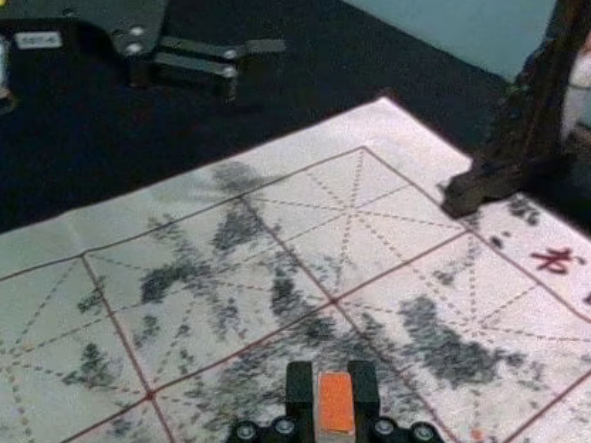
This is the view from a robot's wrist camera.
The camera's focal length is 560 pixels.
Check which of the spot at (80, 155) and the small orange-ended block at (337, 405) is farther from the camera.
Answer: spot at (80, 155)
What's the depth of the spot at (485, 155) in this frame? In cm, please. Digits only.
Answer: 31.4
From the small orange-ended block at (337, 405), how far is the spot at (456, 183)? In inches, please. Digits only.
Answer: 8.0
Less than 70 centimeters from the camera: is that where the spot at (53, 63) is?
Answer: Yep
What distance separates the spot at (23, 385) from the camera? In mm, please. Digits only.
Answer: 251
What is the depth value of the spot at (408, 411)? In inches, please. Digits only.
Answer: 9.5
